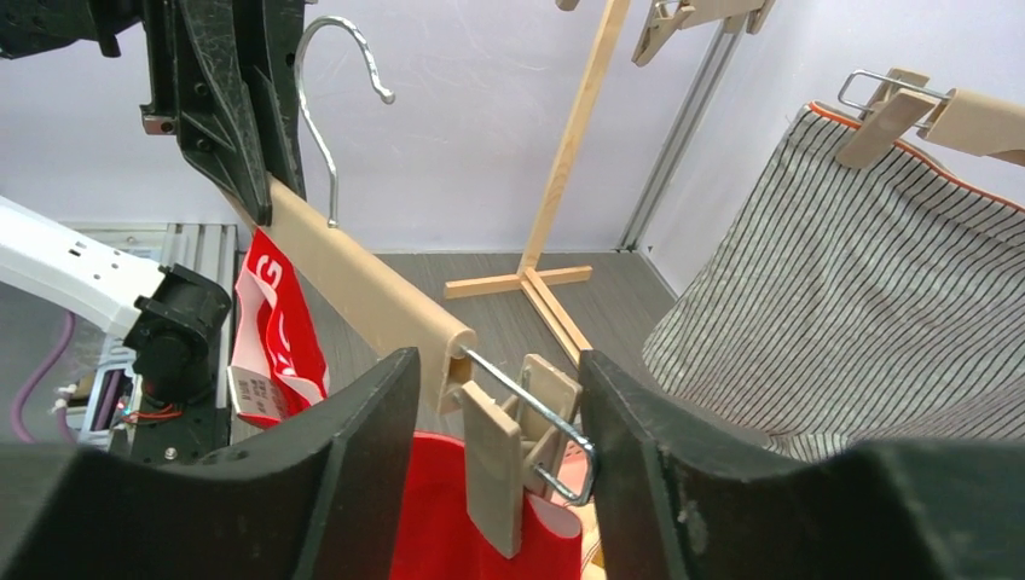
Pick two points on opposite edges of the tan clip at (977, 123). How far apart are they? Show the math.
Real size ≈ 3.1 cm
Edge pixels: (969, 154), (986, 95)
Size in pixels = sqrt((986 - 969)^2 + (154 - 95)^2) = 61 px
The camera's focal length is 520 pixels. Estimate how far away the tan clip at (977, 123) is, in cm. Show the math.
Distance from the camera = focal length * real size / size in pixels = 520 * 3.1 / 61 = 26.4 cm
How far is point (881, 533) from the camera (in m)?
0.034
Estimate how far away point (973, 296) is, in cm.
33.2
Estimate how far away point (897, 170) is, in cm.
31.5
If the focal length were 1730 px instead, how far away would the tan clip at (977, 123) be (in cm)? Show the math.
Distance from the camera = focal length * real size / size in pixels = 1730 * 3.1 / 61 = 87.9 cm
